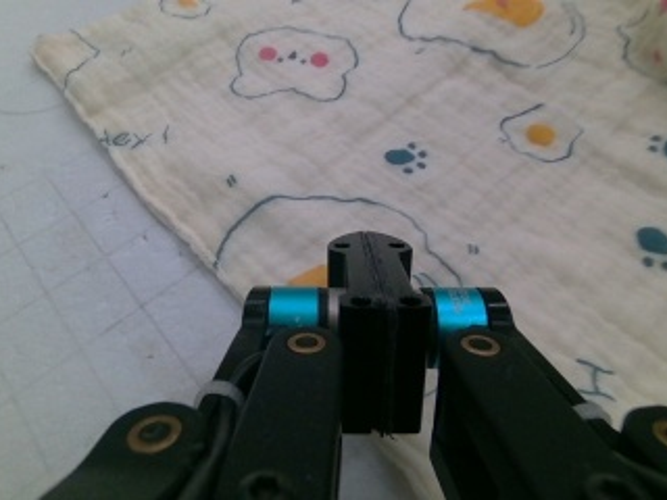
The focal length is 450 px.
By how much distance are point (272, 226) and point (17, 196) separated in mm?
92

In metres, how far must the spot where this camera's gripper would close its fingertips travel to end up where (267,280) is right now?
0.04

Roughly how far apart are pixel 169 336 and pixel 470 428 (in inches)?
3.67

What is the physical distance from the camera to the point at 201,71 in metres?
0.20

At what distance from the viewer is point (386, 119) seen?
0.18m

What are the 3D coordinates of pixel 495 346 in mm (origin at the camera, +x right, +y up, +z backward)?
(25, -15, -71)

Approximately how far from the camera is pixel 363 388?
0.08m

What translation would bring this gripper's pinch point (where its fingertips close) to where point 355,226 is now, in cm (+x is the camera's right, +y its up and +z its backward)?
(0.1, 1.5, -3.7)

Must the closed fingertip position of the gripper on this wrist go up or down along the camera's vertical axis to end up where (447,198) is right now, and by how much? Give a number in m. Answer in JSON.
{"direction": "up", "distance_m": 0.025}

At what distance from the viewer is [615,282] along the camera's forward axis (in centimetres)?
14.1

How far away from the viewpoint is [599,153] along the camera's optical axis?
0.17 meters

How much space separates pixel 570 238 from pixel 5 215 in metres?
0.19

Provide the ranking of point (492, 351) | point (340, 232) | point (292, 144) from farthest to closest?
point (292, 144) → point (340, 232) → point (492, 351)

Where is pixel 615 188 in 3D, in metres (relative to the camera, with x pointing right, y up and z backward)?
(0.100, 0.022, -0.161)

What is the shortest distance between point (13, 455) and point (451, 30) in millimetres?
231

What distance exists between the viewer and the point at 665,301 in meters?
0.14

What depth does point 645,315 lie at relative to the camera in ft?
0.44

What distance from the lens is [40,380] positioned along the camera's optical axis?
12.1 centimetres

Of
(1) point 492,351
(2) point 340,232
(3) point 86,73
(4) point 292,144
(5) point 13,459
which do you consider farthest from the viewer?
(3) point 86,73

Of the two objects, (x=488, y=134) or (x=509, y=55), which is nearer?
(x=488, y=134)

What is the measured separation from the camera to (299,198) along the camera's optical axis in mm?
157

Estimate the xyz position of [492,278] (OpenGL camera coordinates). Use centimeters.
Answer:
(4.9, -0.9, -14.1)

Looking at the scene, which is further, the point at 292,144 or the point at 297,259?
the point at 292,144

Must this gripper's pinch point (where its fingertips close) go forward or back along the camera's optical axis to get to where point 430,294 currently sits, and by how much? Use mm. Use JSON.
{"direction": "back", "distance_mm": 27}

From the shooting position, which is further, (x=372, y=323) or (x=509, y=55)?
(x=509, y=55)

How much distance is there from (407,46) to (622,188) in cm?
10.8
